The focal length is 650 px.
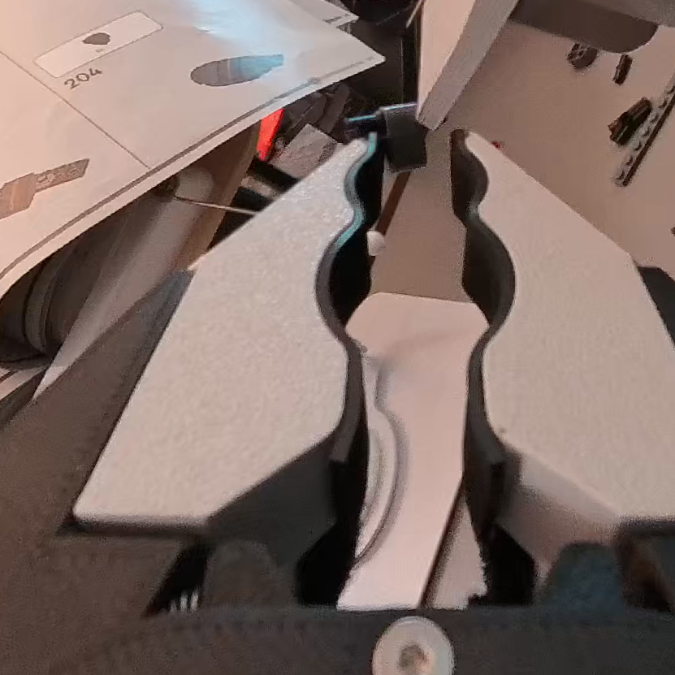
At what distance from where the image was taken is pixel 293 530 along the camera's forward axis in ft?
0.252

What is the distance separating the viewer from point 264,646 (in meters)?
0.057

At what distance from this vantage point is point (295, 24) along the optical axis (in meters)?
0.311

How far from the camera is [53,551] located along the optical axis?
69mm

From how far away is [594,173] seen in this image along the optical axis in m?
0.311

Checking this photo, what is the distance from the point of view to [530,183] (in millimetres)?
107

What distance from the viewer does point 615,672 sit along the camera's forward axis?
0.052 m

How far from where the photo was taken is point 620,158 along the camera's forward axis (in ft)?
0.978
